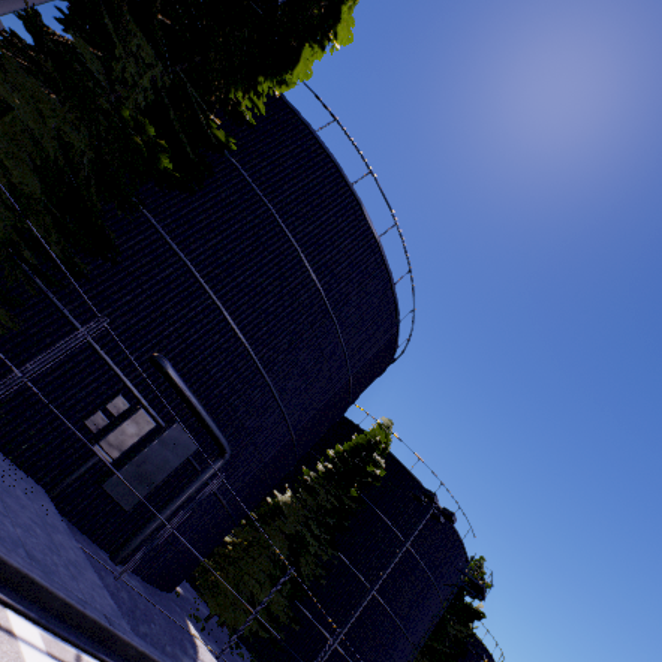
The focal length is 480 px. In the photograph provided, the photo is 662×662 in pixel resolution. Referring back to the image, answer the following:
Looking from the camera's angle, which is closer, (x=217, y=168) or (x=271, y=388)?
(x=217, y=168)

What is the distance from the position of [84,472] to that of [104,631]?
5470 millimetres

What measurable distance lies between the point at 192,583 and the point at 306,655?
22.1 ft

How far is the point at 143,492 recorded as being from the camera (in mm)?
12814

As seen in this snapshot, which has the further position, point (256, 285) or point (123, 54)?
point (256, 285)

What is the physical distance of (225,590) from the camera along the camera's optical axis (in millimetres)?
18298

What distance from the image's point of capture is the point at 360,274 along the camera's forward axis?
16711 mm

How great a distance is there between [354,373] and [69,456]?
9.82 meters

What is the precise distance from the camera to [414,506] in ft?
92.4

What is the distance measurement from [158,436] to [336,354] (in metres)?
6.55

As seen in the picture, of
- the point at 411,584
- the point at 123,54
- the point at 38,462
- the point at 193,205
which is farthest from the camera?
the point at 411,584

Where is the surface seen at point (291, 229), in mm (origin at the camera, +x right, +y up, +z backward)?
(-1196, 3167, -14972)

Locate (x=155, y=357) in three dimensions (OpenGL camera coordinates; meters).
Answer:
(-4.47, -0.66, -12.61)

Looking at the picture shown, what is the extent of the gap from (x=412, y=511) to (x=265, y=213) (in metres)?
20.7

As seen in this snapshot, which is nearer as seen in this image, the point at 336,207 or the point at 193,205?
the point at 193,205

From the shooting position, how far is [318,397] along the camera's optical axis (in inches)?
679

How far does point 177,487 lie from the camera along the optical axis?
45.5 ft

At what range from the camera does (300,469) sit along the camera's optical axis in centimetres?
2847

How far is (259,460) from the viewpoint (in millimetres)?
16200

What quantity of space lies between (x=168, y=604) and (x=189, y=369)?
7327mm

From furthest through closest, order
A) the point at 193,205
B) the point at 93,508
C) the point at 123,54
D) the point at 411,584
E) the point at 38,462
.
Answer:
the point at 411,584 → the point at 193,205 → the point at 93,508 → the point at 38,462 → the point at 123,54

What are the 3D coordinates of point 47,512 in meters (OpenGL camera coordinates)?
(-5.60, -3.60, -9.96)

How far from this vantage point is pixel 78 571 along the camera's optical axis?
8478 mm
